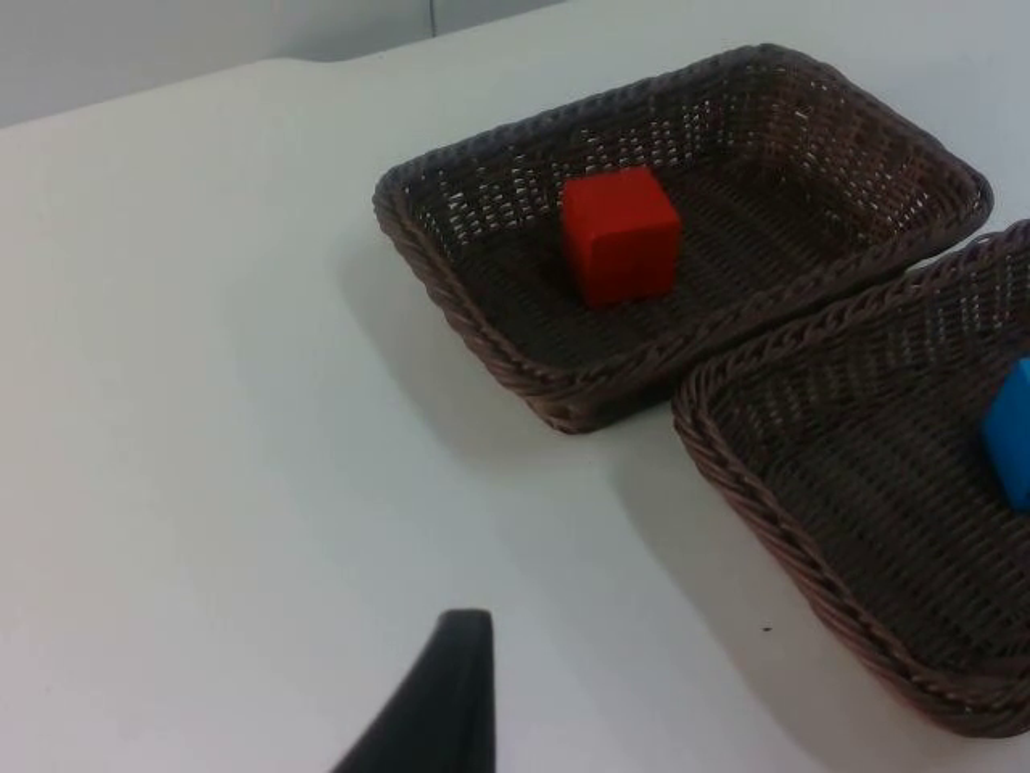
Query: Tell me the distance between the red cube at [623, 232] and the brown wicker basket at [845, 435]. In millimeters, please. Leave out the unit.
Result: 149
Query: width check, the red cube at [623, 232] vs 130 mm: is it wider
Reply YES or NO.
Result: NO
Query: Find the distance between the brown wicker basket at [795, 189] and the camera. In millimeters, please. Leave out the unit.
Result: 608
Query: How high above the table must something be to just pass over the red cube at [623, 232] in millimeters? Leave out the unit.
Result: 69
